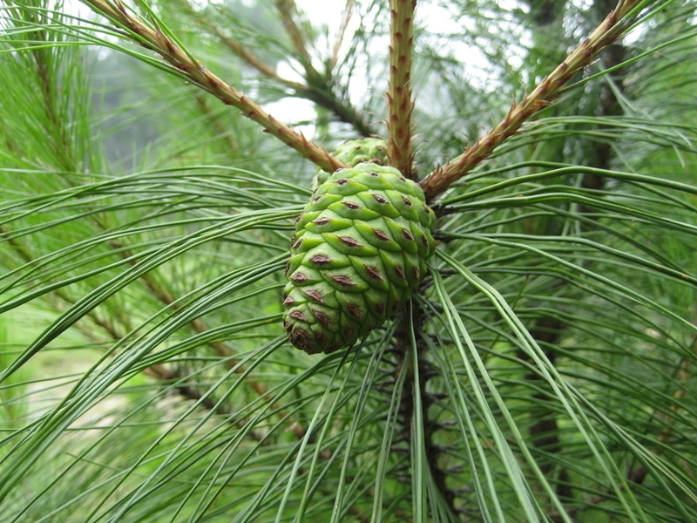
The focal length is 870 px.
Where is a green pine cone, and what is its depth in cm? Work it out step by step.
Position in the image: (355, 257)
Edges: (306, 351), (398, 172)
Size in pixels = sqrt((398 - 306)^2 + (351 - 172)^2) = 201 px
True size: about 7.0 cm
Depth = focal length * true size / size in pixels = 870 * 7.0 / 201 = 30.3 cm
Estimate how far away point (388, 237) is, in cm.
30.3
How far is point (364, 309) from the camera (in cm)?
30.1
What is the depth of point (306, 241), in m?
0.301
